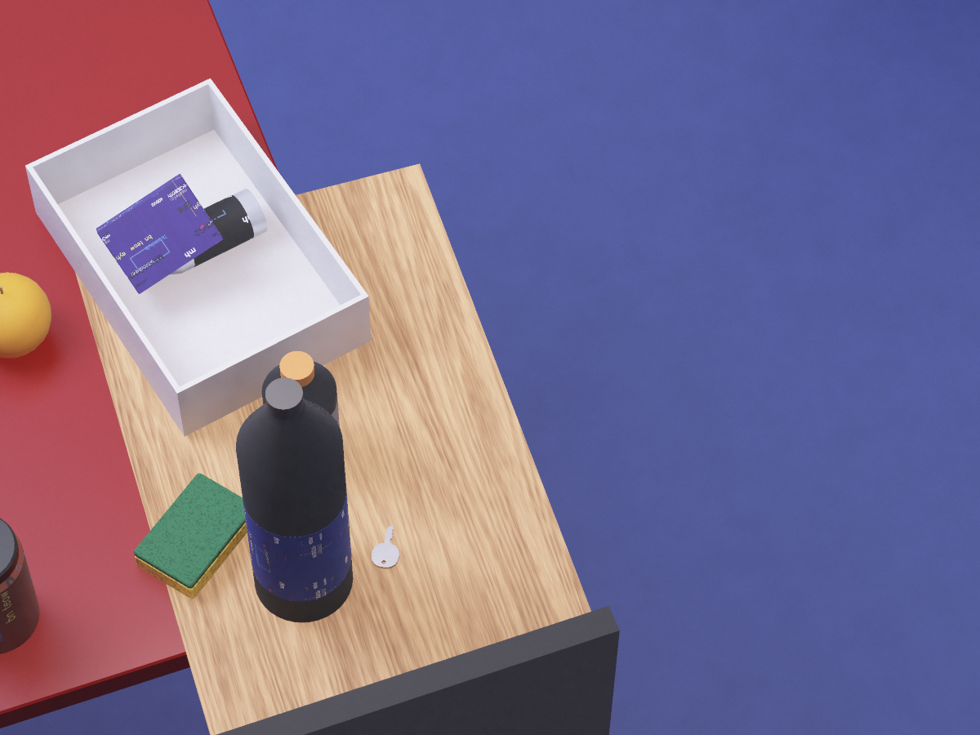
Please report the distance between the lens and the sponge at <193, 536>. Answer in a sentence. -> The range from the camera to the sponge at <193, 536> is 2.44 m.
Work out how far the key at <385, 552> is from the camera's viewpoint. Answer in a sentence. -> The camera sees the key at <385, 552> at a depth of 2.46 m.
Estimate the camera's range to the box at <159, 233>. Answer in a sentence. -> The distance between the lens and the box at <159, 233> is 2.55 m.
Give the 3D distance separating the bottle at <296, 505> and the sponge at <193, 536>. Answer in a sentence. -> The sponge at <193, 536> lies at a distance from the bottle at <296, 505> of about 0.22 m.
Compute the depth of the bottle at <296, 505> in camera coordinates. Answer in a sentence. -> The camera is separated from the bottle at <296, 505> by 2.25 m.
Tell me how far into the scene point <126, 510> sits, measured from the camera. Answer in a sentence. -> Point <126, 510> sits 2.48 m from the camera.
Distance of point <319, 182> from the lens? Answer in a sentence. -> The depth of point <319, 182> is 3.74 m.
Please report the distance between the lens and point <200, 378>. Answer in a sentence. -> The camera sees point <200, 378> at a depth of 2.47 m.
